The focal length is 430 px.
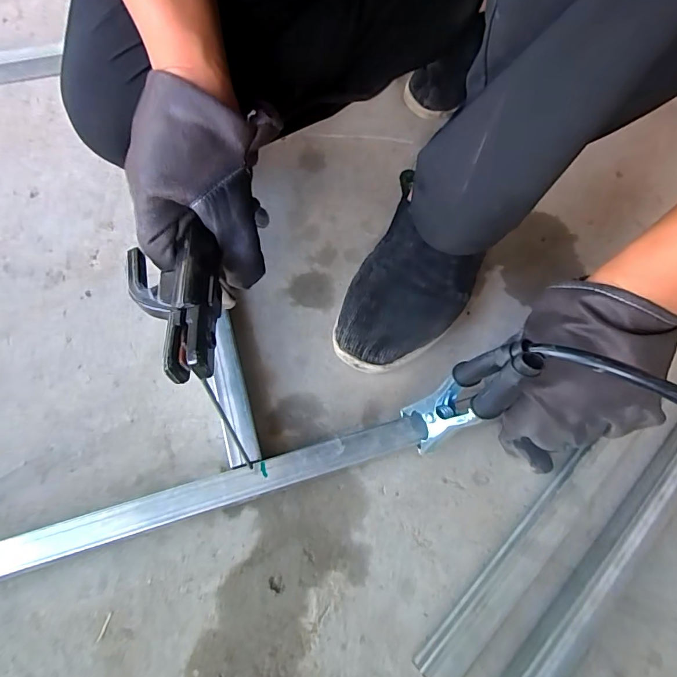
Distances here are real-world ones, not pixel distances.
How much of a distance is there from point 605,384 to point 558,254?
21.5 cm

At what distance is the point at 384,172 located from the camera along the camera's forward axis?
50.4 cm

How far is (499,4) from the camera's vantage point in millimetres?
224

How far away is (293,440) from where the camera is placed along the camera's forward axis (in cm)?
38.0

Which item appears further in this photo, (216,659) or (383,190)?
(383,190)

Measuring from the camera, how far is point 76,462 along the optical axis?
36.9 cm

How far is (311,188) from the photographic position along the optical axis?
0.49m

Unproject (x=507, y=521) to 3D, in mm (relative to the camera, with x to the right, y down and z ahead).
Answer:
(142, 153, 363)

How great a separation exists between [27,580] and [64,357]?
0.18 metres

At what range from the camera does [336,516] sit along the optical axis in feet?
1.18

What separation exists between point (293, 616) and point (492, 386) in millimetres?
239

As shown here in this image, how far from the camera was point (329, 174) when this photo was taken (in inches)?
19.67

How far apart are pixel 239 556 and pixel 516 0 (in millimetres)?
405

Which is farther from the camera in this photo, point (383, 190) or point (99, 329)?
point (383, 190)

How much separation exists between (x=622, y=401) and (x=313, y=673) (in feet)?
0.98

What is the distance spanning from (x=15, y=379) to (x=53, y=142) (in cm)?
29.0

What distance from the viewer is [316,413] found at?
1.278 feet

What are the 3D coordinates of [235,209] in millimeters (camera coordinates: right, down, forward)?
(-70, -88, 294)

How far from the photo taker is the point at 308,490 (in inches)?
14.40

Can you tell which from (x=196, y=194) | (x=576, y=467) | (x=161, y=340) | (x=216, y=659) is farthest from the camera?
(x=161, y=340)

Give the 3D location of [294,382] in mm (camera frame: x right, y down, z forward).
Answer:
(-41, 40, 400)

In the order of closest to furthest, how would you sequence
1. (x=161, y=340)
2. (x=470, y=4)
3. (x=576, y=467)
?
(x=576, y=467), (x=161, y=340), (x=470, y=4)

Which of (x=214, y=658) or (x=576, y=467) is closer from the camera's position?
(x=214, y=658)
